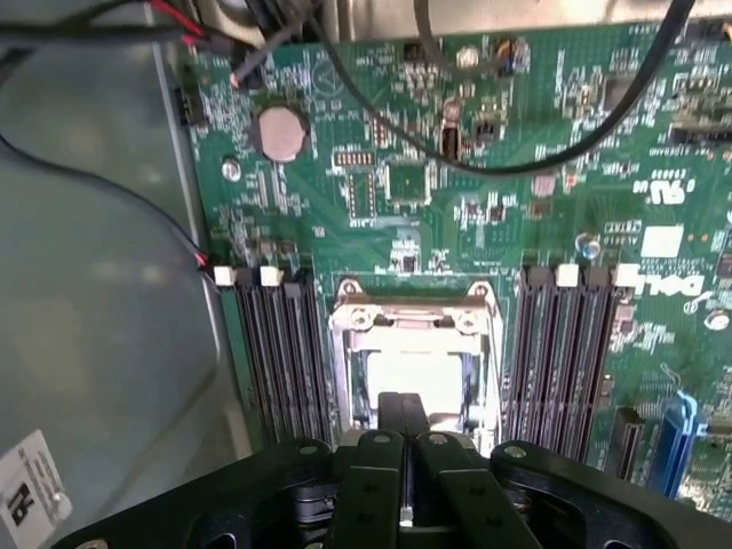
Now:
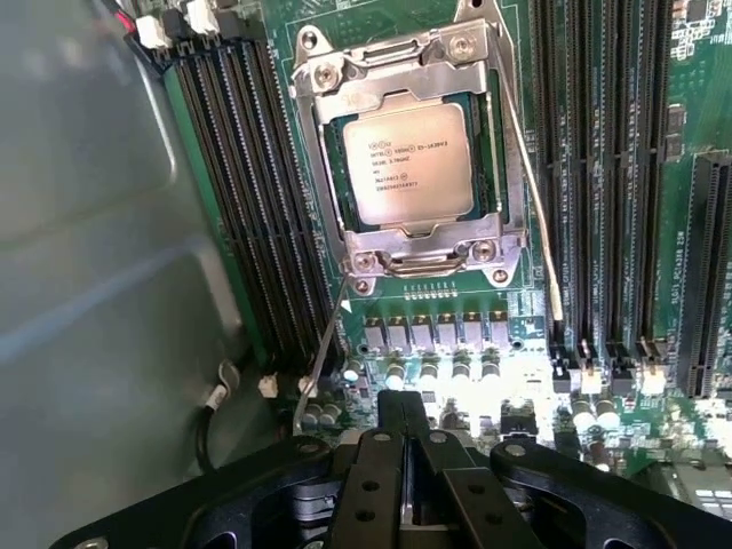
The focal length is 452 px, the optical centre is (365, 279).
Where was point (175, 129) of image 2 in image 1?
[223, 323]
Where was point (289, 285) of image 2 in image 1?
hidden
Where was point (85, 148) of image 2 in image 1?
[167, 376]
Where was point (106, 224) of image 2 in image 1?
[176, 430]
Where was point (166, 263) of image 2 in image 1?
[208, 436]
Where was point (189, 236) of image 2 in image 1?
[223, 403]
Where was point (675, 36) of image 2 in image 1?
[612, 338]
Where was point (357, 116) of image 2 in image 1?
[380, 351]
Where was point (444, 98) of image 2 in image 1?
[449, 353]
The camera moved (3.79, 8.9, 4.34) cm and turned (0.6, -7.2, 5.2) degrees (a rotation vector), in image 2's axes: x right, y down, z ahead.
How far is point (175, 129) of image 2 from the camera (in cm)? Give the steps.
Same point in image 1: (223, 323)
Lens distortion: small
Without the rotation = (223, 323) rotated by (-0.6, 7.2, -5.2) degrees = (288, 336)
Shift in y = 336 − 129 = 207 px
Pixels from centre = 336 − 279 = 57 px
Depth = (focal length × move down − pixels from centre × move ahead) / shift = (452 × 8.9 − 57 × 4.34) / 207 = (4022.8 − 247.38) / 207 = 3775.42 / 207 = 18.2 cm
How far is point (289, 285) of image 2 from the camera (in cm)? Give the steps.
Same point in image 1: hidden, so can't triangulate
Estimated depth ≈ 19.9 cm
